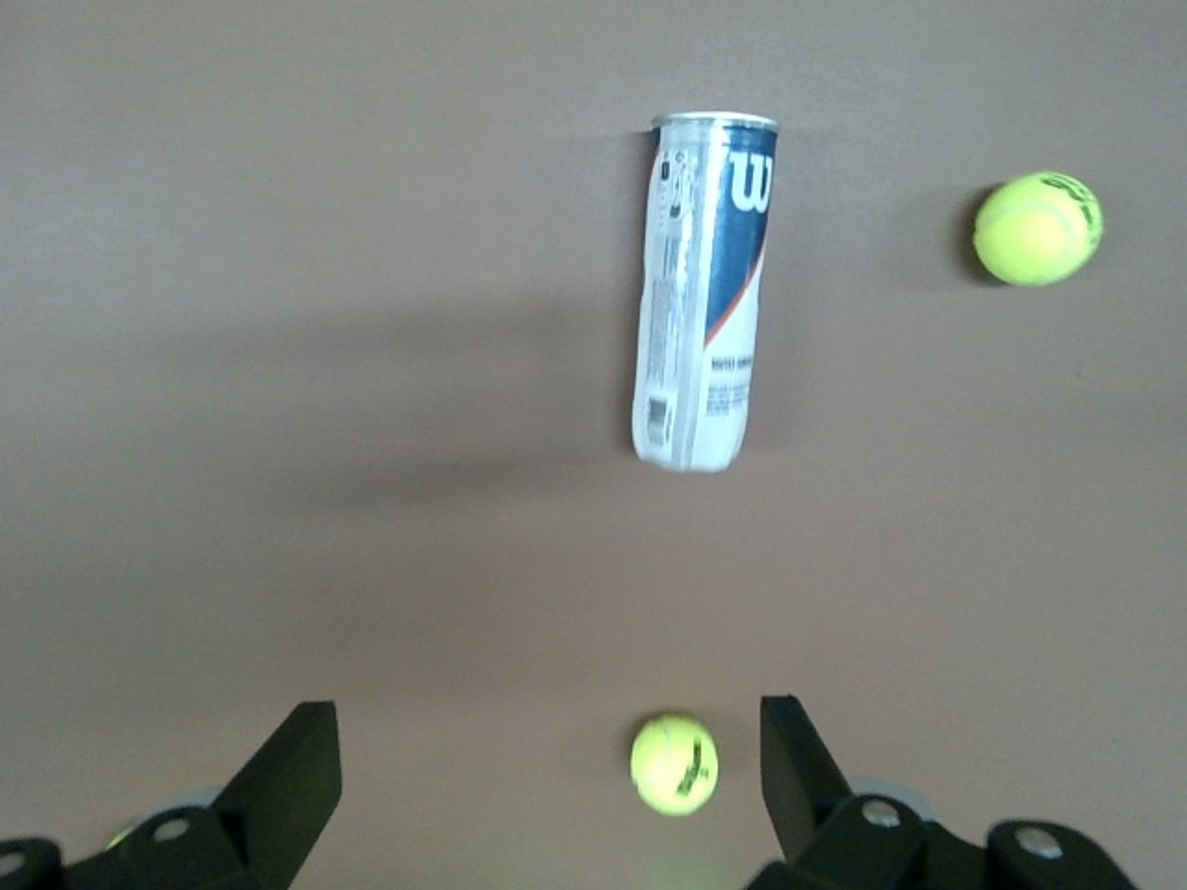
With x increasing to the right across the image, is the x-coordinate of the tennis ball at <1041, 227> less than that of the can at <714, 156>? No.
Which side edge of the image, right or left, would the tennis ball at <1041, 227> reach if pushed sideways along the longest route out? Left.
